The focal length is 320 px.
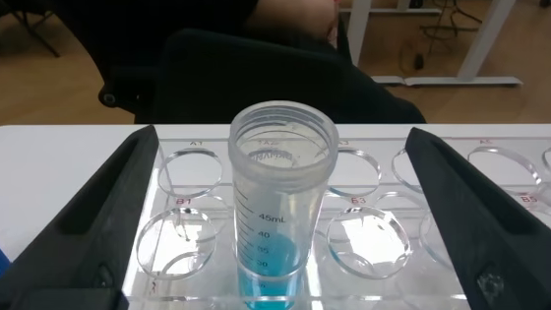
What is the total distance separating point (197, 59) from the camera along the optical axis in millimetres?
414

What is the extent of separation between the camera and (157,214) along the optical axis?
193 mm

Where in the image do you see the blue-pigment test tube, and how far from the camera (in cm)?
(279,214), 9.6 cm

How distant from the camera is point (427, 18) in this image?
2247 millimetres

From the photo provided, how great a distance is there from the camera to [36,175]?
0.745 feet

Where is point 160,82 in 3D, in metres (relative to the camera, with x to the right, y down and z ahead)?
(-0.161, -0.102, 0.434)

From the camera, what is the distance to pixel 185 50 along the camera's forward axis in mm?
404

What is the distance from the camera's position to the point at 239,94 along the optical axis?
0.45 m

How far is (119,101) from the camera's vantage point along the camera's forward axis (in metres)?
0.55

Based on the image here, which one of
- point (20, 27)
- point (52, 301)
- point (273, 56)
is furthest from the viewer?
point (20, 27)

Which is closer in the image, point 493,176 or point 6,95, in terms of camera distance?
point 493,176

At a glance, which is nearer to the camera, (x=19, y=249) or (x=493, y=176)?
(x=19, y=249)

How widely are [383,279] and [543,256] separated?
4.40 inches

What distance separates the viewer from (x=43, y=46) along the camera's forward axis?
182.8 cm

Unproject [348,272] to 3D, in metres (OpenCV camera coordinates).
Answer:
(0.041, 0.066, 0.181)

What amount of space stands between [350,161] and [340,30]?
796 millimetres

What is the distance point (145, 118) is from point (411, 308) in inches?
20.61

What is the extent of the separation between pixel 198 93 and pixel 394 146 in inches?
11.40
